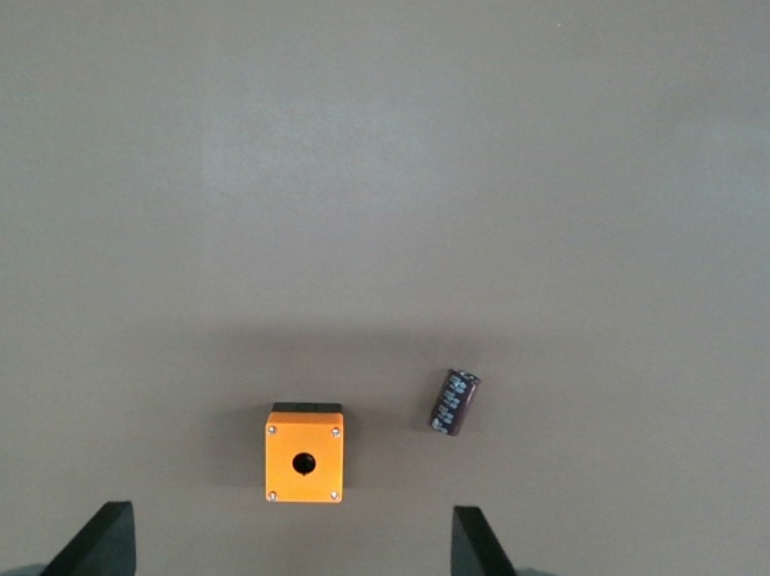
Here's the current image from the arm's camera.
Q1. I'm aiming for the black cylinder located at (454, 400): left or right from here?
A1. Right, judging by the image.

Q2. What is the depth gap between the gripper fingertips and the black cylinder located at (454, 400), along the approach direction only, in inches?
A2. Around 14.1 inches to go.

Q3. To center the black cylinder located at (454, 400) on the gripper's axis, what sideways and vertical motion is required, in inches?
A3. Shift 5.2 inches to the right and 2.3 inches down.

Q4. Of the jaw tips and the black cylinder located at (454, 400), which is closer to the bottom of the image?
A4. The jaw tips are closer to the bottom edge than the black cylinder located at (454, 400).

